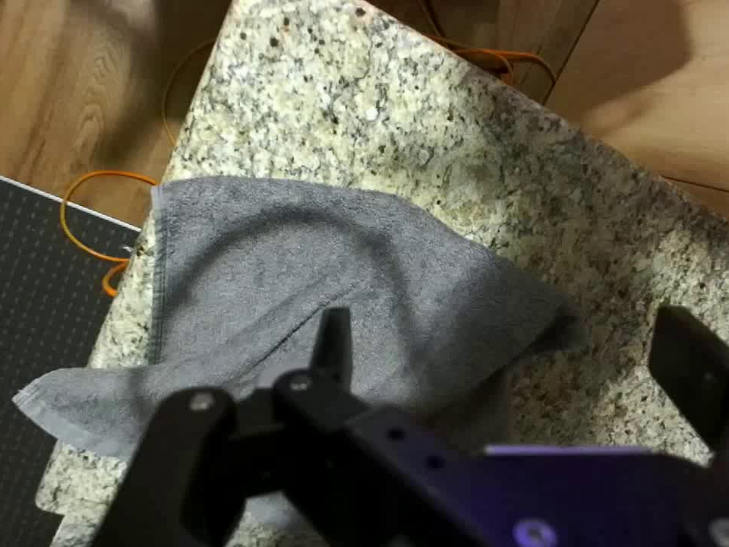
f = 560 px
What's the as-the-crow-flies distance from the surface at <405, 222> to the surface at <408, 356>, in centimeters? A rough figure will do.
12 cm

distance the surface at <184, 377> and the surface at <153, 140>
Give it in centimeters. A rough figure will do.
101 cm

How far is the surface at <184, 377> from me, looking through this camera, in centimeters? A rough figure will do.
48 cm

What's the range from the camera to the surface at <359, 61>, in centimeters? A rough figure will do.
43 cm

Estimate the camera's range to the surface at <408, 356>. Give it in centimeters. A rough figure will do.
49 cm

By how much does the camera's distance to the surface at <153, 140> exceed its distance to the surface at <415, 410>, in centimeters? A rough figure will do.
84 cm

